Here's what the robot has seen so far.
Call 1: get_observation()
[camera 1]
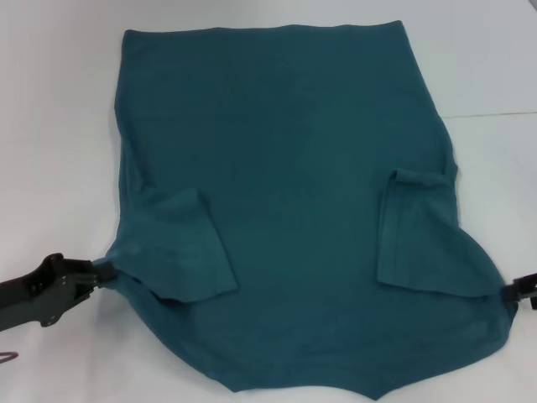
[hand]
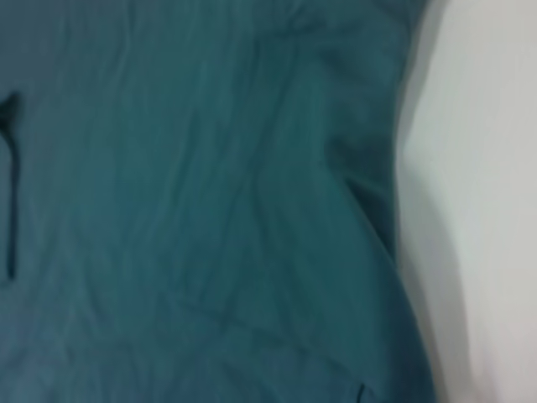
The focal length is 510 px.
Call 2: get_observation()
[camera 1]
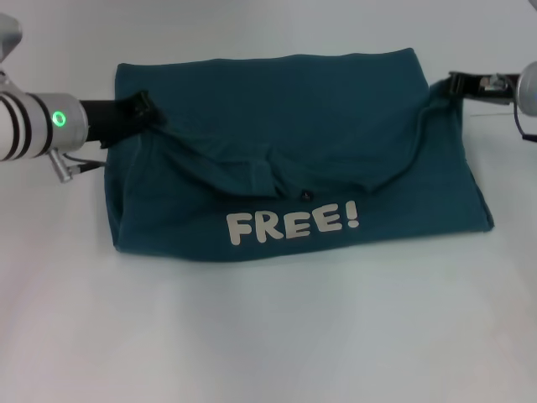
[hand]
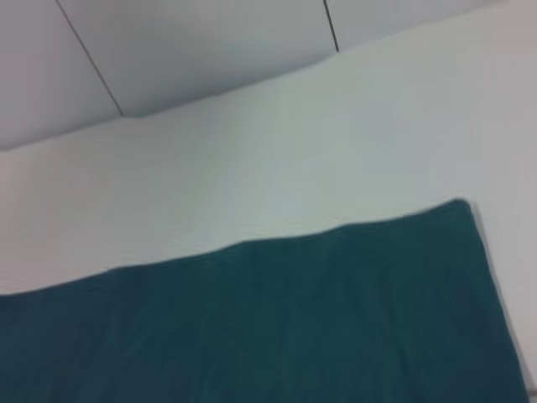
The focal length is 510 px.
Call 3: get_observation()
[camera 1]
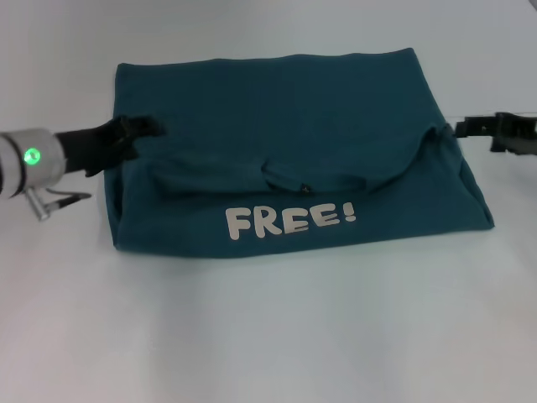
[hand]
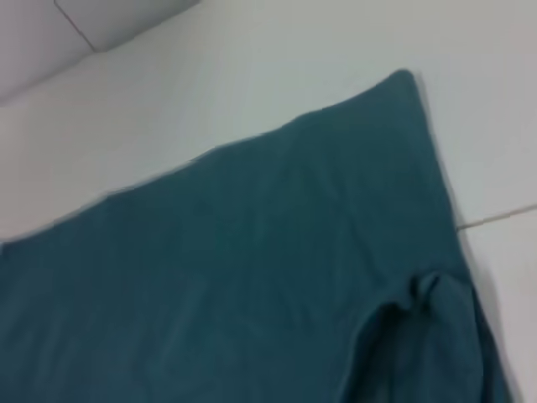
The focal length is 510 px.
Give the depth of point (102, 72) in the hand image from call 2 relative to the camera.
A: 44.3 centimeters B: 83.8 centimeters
B

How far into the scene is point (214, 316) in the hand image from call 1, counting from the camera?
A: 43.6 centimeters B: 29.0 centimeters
B

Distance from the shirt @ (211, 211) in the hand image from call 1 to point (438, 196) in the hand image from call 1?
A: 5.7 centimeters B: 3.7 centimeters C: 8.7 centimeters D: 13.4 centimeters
D

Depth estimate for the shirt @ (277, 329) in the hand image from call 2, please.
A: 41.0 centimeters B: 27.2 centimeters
A

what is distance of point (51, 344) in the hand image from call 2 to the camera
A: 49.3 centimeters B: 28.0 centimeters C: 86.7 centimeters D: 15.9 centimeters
A

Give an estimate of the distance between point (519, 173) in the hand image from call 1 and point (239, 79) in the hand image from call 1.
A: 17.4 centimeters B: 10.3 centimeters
A

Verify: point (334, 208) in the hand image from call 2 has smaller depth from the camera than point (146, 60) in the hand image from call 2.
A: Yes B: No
A

